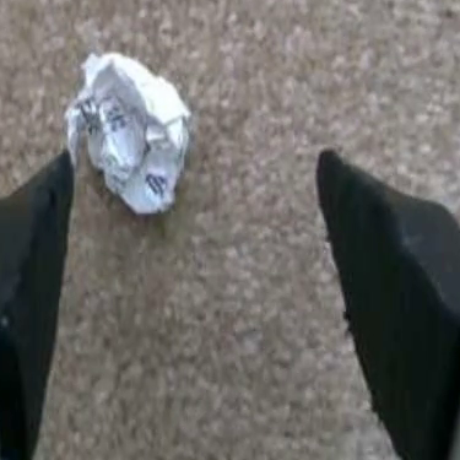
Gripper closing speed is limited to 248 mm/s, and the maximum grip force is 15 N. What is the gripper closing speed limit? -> The gripper closing speed is limited to 248 mm/s.
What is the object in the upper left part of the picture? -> A crumpled piece of white paper or wrapper with dark print
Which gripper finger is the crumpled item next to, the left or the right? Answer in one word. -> Left
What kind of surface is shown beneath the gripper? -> Beige-brown speckled carpet
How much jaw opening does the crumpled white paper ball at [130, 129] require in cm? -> About 3.2cm
